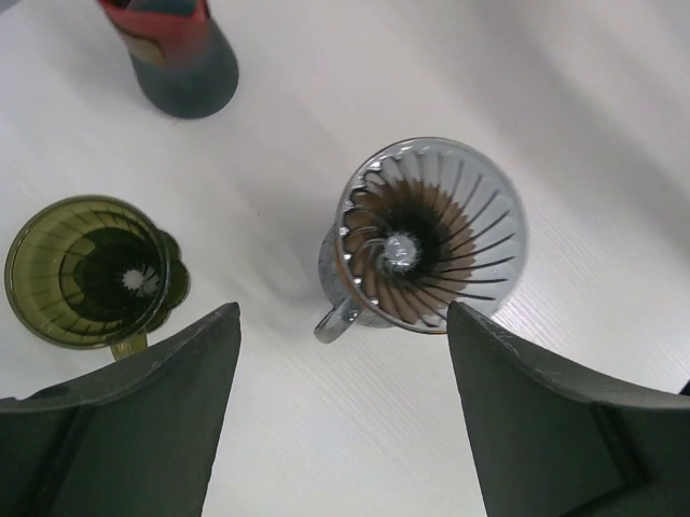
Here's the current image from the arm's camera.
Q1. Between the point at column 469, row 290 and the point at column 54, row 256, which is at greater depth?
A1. the point at column 54, row 256

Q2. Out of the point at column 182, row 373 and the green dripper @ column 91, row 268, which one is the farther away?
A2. the green dripper @ column 91, row 268

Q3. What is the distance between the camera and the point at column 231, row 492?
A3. ~35.3 centimetres

